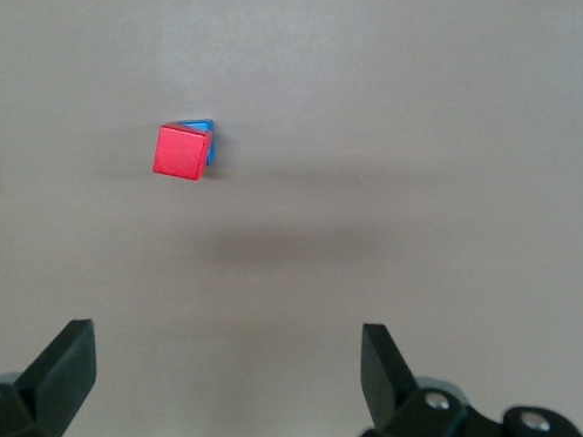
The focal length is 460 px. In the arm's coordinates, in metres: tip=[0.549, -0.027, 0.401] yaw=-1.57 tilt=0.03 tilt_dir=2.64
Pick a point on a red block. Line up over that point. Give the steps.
Red block: pixel (182, 148)
Spot straight below the gripper: (254, 170)
Gap right in the image ≈ -0.070 m
Gap up in the image ≈ 0.038 m
Image right, in the arm's axes = (cos(yaw), sin(yaw)) = (cos(-1.57), sin(-1.57)) = (0.001, -1.000)
Image up, in the arm's axes = (-sin(yaw), cos(yaw)) = (1.000, 0.001)
Move = gap right × image right + gap up × image up = -0.070 × (0.001, -1.000) + 0.038 × (1.000, 0.001) = (0.038, 0.070) m
Goal = tip + move = (0.549, -0.027) + (0.038, 0.070) = (0.587, 0.043) m
Length of the move = √(0.038² + 0.070²) = 0.080 m
Lined up to begin with (within 0.02 m)? 0.080 ≥ 0.02, so no
